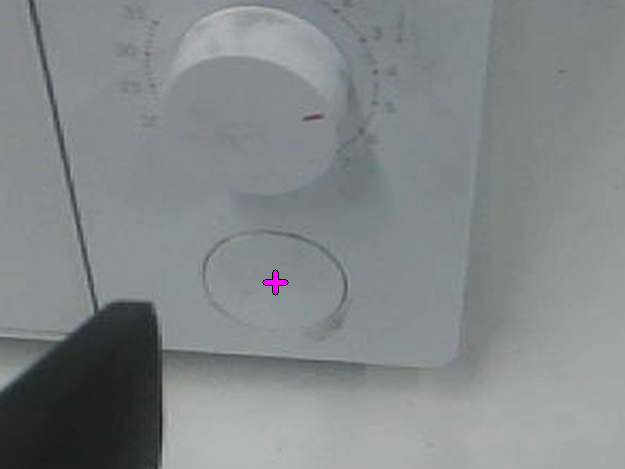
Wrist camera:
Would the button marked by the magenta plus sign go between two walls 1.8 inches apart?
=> Yep
